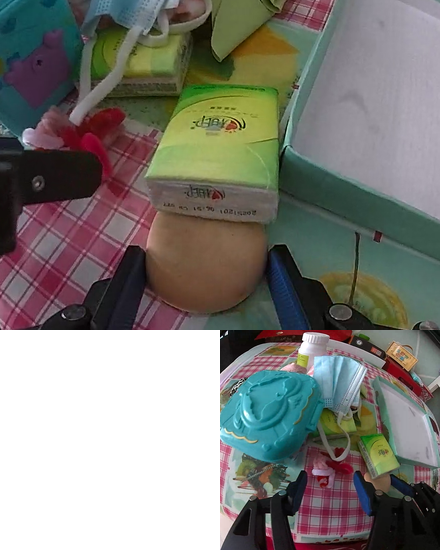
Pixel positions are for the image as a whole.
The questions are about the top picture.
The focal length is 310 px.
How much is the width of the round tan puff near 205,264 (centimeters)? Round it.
About 4 centimeters across.
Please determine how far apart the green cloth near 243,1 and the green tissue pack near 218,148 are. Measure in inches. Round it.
Looks like 5 inches.
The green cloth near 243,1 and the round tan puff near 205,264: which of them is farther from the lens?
The green cloth is the more distant one.
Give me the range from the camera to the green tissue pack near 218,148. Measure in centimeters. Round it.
About 11 centimeters from the camera.
